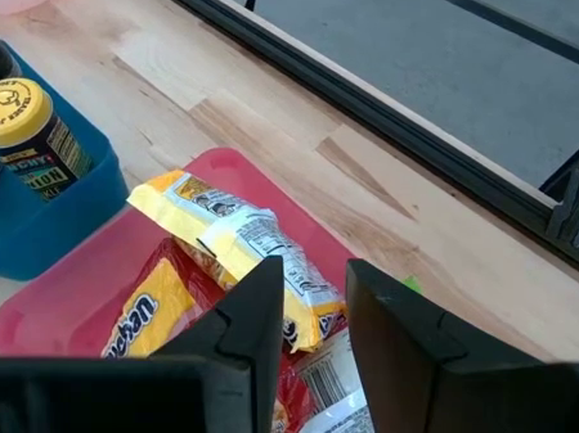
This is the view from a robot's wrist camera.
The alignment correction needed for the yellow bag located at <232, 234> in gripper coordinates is 0.033 m left and 0.028 m down.
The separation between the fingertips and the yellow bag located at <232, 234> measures 0.096 m.
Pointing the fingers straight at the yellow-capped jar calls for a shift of 0.170 m left and 0.013 m up.
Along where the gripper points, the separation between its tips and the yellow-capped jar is 0.156 m.
